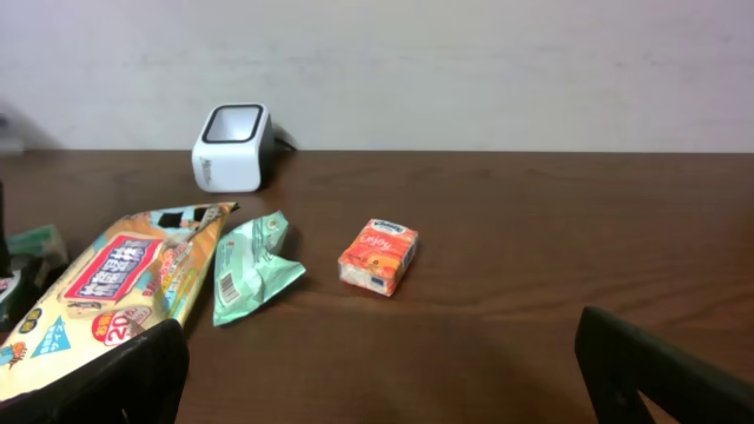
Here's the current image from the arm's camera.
Work out the camera-relative left/right, up/down and forward/back move that takes the orange carton located at column 375, row 259 to the spot where the small green tissue pack located at column 255, row 272 is. Answer in mm. -> 98 to the left, 8 down and 22 back
Which way along the image's horizontal axis does the barcode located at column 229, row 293 need to go to meet the orange carton located at column 375, row 259? Reply with left or right. -> right
Is it true that advancing the gripper 100 millimeters would make its fingertips undershoot the barcode? (Y/N) -> Y.
